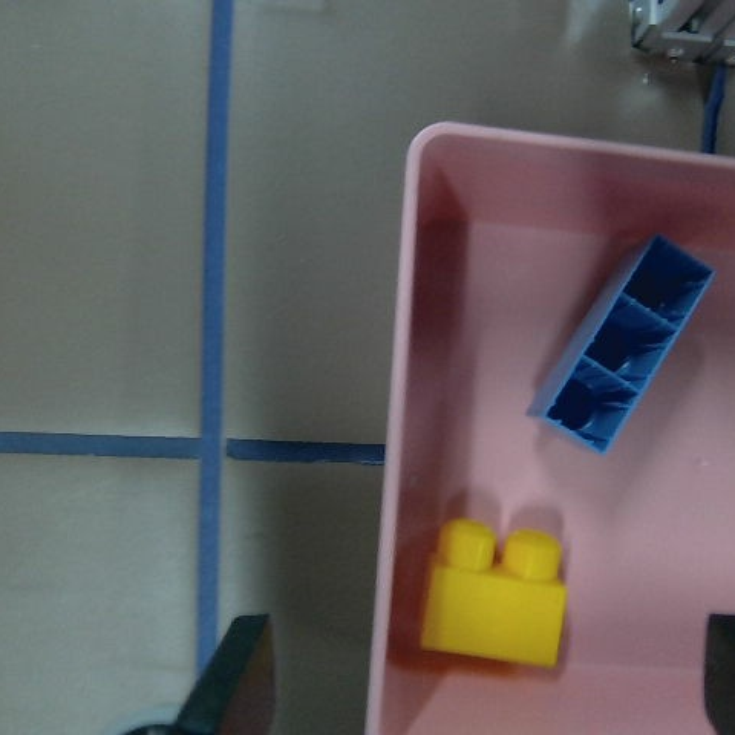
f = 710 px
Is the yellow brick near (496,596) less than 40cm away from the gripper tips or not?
Yes
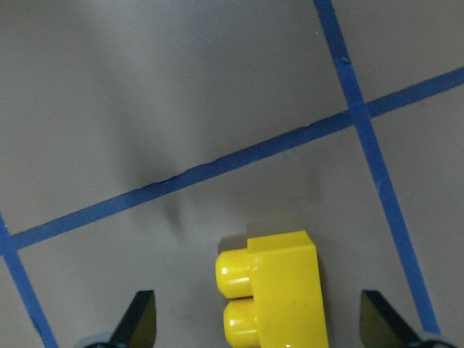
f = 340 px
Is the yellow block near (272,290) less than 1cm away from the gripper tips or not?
No
